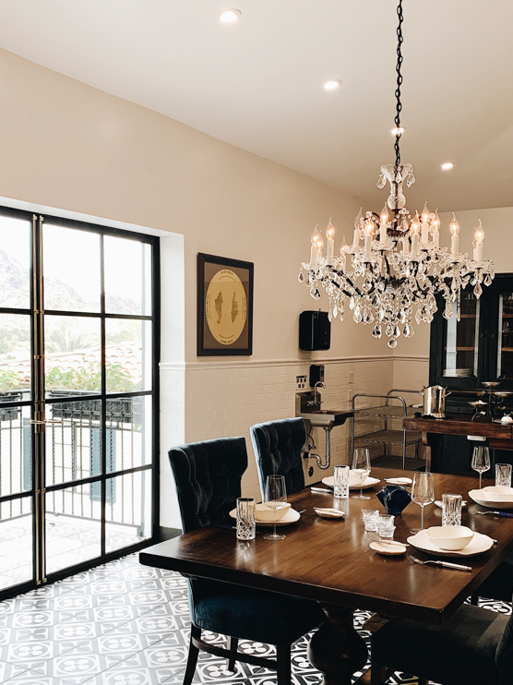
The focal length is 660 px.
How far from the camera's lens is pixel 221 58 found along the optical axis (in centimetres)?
363

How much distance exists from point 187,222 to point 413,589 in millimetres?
3327

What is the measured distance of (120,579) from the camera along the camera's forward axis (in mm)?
3970

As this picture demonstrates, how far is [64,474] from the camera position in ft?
13.2

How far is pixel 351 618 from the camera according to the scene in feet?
8.18

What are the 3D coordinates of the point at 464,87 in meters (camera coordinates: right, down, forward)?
(1.22, -1.49, 4.03)

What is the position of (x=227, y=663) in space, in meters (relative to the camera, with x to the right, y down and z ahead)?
(-0.13, 1.45, 2.89)

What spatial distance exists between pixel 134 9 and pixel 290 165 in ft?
9.21

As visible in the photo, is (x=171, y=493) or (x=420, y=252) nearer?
(x=420, y=252)

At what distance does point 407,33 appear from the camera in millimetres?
3361

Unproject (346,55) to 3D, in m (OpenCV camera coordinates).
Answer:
(0.47, -1.50, 3.61)

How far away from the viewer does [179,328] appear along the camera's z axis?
4.66m

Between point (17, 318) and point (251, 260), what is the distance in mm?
2139

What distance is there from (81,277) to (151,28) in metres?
1.53

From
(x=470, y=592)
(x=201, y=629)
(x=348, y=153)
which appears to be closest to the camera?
(x=470, y=592)

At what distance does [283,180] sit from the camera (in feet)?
19.1

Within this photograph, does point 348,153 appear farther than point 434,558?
Yes

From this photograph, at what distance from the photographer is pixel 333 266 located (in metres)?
2.88

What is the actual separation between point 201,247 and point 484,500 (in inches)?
109

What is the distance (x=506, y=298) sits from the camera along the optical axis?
21.9 ft

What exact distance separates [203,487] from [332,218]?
14.4 feet

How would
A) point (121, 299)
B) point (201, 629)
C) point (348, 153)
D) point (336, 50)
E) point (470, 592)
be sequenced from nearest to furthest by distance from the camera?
point (470, 592)
point (201, 629)
point (336, 50)
point (121, 299)
point (348, 153)
